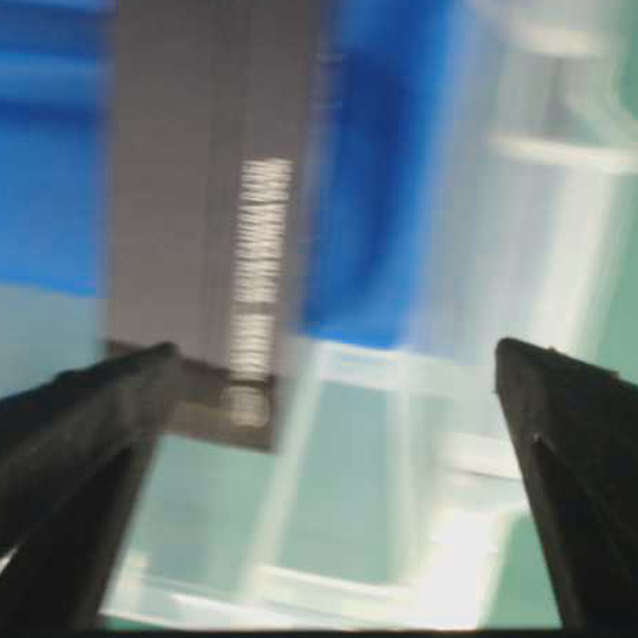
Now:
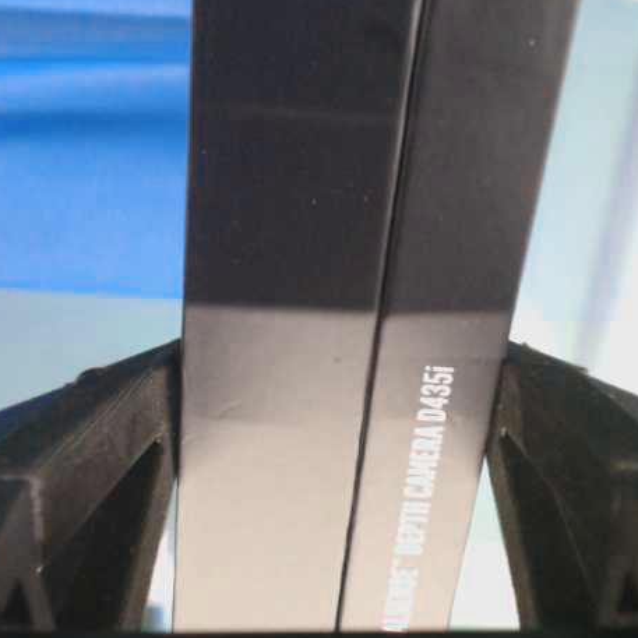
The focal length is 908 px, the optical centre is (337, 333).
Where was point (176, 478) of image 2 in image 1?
moved
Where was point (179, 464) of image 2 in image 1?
moved
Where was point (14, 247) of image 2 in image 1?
out of view
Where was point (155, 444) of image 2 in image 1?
on the gripper
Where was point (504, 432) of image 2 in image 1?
on the gripper
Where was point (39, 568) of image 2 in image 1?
on the gripper
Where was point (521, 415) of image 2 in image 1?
on the gripper
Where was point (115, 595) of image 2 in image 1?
on the gripper
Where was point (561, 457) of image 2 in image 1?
on the gripper
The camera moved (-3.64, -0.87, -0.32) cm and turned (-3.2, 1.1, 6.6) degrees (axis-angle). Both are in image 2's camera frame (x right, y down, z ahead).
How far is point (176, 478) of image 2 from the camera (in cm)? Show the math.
In image 1: it moved, so can't triangulate
Depth by eye ~ 15.1 cm
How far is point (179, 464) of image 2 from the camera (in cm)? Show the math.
In image 1: it moved, so can't triangulate
Depth by eye ~ 14.8 cm
